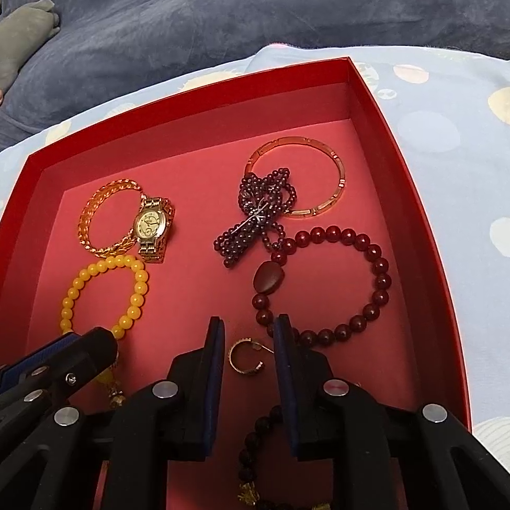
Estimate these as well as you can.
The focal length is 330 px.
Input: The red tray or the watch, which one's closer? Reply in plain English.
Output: The watch is the nearer one.
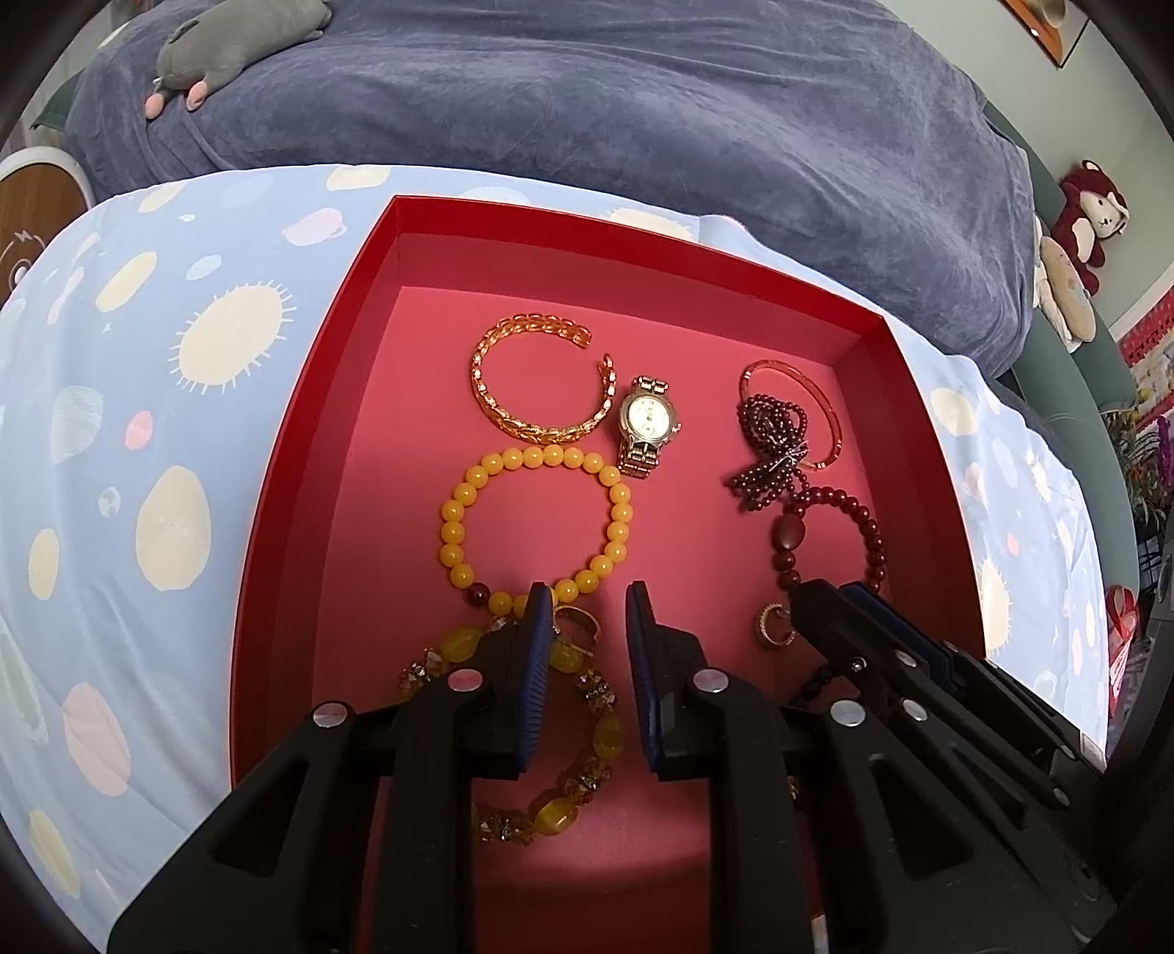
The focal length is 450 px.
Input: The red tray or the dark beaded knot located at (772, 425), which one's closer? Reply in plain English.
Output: The red tray is the nearer one.
